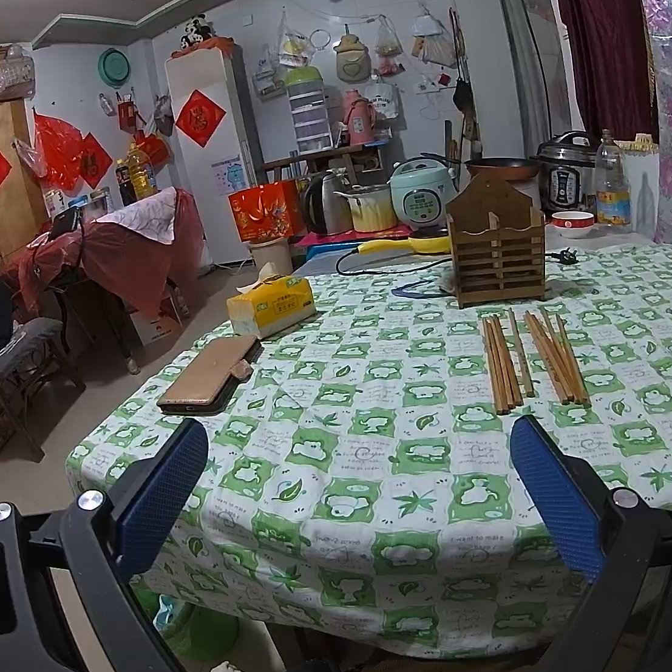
To approach the slatted brown wooden utensil holder at pixel x=496, y=226, should a gripper at the image's centre head right or left in the picture?

right

Which half of the photo, right or left, would you crop off to keep the tan case at pixel x=212, y=374?

right

